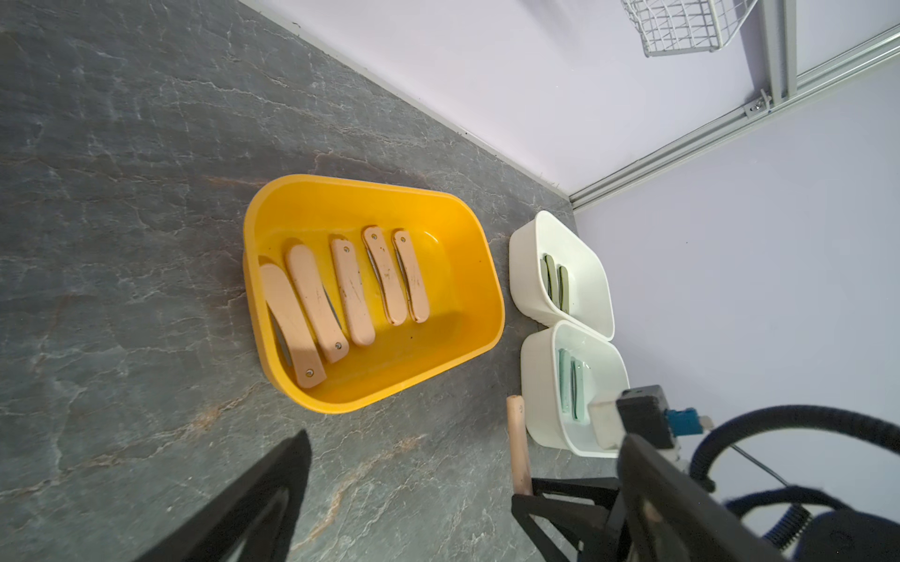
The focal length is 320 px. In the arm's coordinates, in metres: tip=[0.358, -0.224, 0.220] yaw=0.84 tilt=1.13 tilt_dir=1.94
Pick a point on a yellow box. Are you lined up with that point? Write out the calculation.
Yellow box: at (380, 199)
Spot straight below the gripper: (257, 452)
Error right in the picture: about 0.040 m
Error up in the picture: about 0.201 m
Picture right, in the arm's axes = (cos(yaw), sin(yaw)) = (cos(0.84), sin(0.84)) = (0.667, 0.745)
Picture up, in the arm's axes = (-sin(yaw), cos(yaw)) = (-0.745, 0.667)
Move = error right * picture right + error up * picture up = 0.040 * (0.667, 0.745) + 0.201 * (-0.745, 0.667) = (-0.123, 0.164) m
New position = tip + move = (0.358, -0.224) + (-0.123, 0.164) = (0.235, -0.060) m
Distance to move = sqrt((-0.123)^2 + 0.164^2) = 0.205 m
Lined up (within 0.02 m)? 0.205 >= 0.02, so no
